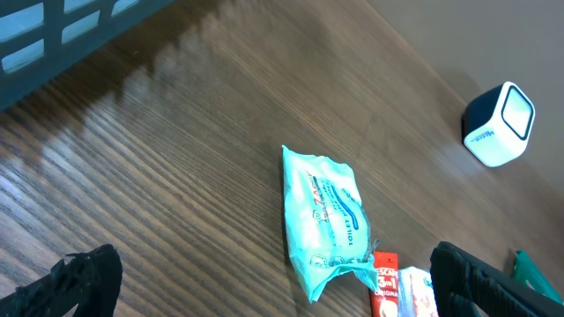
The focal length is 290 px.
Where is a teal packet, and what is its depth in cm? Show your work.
Pixel: (328, 224)
Edge pixels: (285, 225), (365, 214)
Apparent size = √((365 − 285)² + (225 − 214)²) = 81 px
Actual size ≈ 6.4 cm
Depth = focal length × actual size ÷ apparent size = 290 × 6.4 ÷ 81 = 22.9 cm
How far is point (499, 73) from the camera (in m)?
0.544
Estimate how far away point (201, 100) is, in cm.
24.0
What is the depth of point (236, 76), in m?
0.274
